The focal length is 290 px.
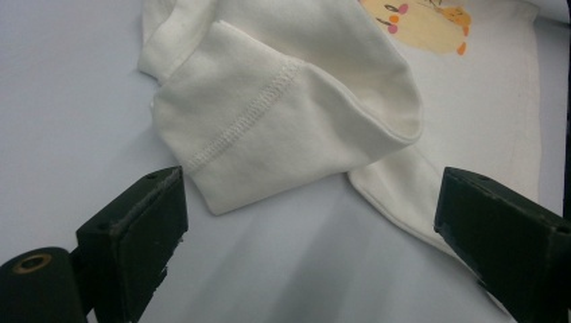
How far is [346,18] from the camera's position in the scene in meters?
0.128

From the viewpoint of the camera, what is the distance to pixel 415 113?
0.474ft

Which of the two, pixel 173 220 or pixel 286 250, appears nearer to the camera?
pixel 173 220

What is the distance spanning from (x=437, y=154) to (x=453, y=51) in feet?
0.371

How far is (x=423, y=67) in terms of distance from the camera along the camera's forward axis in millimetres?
220

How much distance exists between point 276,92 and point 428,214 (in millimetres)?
103

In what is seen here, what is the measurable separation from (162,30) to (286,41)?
85 millimetres

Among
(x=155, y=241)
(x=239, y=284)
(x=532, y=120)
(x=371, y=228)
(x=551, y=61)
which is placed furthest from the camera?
(x=551, y=61)

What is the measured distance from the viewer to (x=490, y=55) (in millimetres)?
241

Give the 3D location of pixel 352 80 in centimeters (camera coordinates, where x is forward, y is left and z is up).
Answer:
(14.6, -3.3, 4.1)

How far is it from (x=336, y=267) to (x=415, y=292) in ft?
0.124

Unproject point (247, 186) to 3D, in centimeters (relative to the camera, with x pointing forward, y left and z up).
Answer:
(13.5, 1.8, -1.1)

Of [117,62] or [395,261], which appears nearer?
[395,261]

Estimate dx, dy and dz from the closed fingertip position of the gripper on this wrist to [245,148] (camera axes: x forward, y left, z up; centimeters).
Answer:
(1.5, 2.7, 1.3)

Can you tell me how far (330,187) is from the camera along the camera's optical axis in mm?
155

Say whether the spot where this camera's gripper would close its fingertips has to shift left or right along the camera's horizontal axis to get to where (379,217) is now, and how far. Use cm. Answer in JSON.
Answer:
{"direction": "right", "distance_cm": 3.8}

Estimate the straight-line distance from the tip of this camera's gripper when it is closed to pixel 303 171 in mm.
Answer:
20

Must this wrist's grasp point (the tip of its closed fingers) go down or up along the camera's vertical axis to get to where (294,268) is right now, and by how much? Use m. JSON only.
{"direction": "down", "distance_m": 0.040}

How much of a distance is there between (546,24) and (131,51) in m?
0.368

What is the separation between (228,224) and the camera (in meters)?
0.137

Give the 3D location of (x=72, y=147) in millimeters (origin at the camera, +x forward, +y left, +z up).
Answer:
(147, 108, 7)

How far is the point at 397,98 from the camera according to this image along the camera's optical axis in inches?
5.77

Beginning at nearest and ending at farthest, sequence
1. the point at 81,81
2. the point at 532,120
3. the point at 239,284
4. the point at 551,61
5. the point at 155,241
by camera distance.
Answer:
the point at 155,241
the point at 239,284
the point at 81,81
the point at 532,120
the point at 551,61

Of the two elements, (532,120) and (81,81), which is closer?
(81,81)

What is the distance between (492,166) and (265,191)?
0.143m

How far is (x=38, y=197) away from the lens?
0.431ft

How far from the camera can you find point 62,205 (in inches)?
5.16
